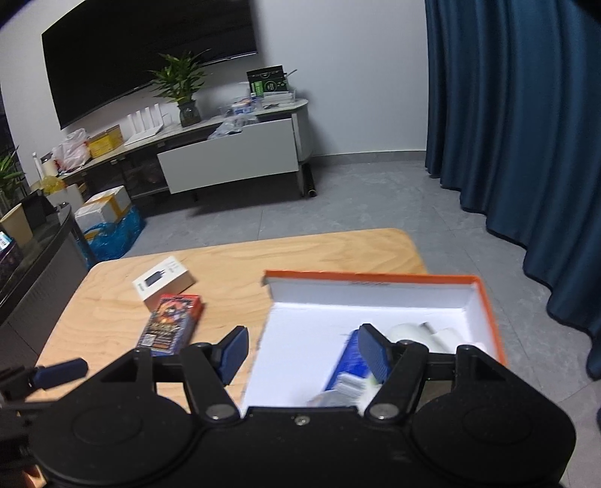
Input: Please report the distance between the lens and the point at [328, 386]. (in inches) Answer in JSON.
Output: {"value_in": 8.0}
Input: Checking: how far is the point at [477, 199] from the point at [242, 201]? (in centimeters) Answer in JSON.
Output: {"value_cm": 112.7}
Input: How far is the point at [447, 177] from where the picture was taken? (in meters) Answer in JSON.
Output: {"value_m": 1.209}
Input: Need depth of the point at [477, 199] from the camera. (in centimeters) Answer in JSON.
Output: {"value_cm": 103.4}
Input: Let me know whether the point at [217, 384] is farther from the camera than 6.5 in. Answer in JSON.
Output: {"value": false}
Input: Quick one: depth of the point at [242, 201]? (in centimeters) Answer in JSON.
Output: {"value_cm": 137.4}
